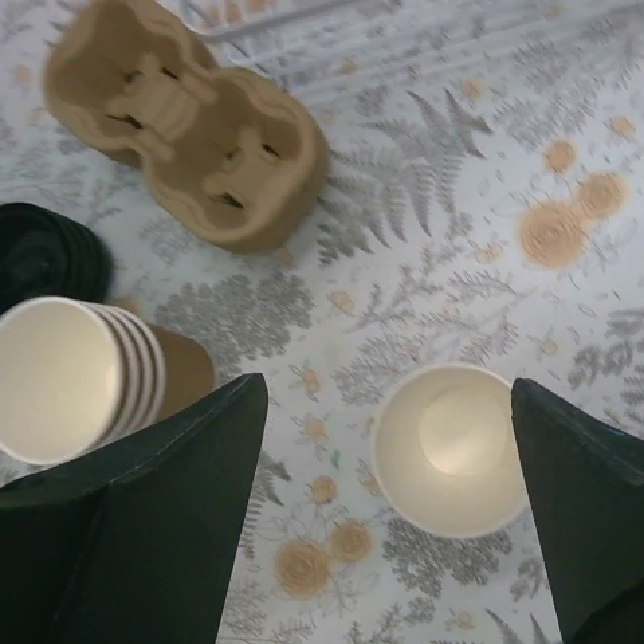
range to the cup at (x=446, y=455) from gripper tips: 22 centimeters.
